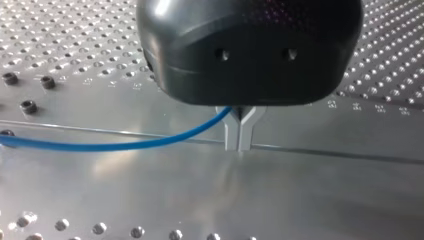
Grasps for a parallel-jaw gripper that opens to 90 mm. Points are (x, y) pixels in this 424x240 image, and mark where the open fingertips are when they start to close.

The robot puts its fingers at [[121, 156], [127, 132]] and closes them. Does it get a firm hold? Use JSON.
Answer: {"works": false, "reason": "slips"}

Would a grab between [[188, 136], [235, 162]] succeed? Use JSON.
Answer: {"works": false, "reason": "slips"}

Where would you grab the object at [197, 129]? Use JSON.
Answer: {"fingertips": [[115, 136], [230, 146]]}

